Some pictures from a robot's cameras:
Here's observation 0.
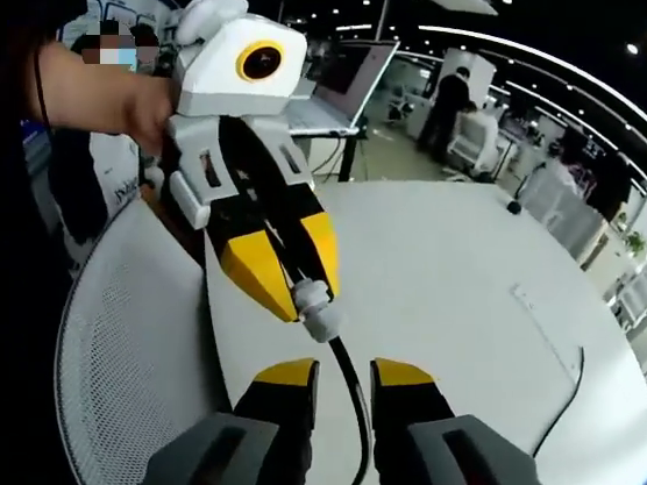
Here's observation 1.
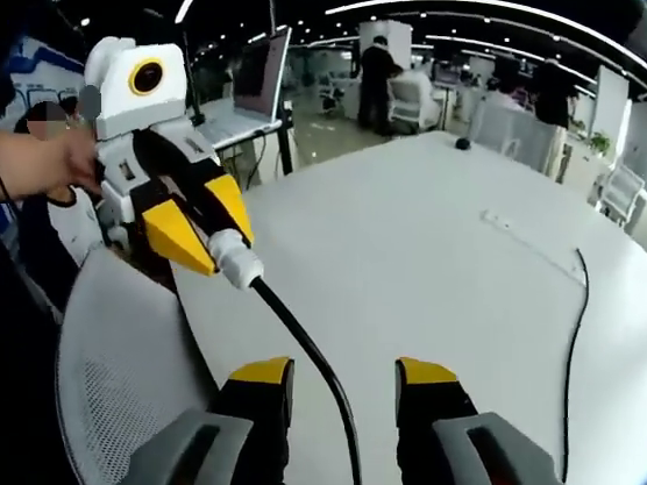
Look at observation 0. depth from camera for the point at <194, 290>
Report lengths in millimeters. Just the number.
325
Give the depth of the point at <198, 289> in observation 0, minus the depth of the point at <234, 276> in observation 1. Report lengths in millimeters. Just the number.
225
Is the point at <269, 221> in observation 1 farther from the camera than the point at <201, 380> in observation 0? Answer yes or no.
yes
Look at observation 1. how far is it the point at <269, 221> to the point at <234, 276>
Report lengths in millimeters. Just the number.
384
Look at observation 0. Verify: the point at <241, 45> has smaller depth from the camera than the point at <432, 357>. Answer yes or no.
yes
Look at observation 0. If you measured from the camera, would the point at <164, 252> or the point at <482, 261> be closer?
point at <164, 252>
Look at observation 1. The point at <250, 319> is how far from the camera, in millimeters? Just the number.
315
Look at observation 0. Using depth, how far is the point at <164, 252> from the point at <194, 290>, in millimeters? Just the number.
75
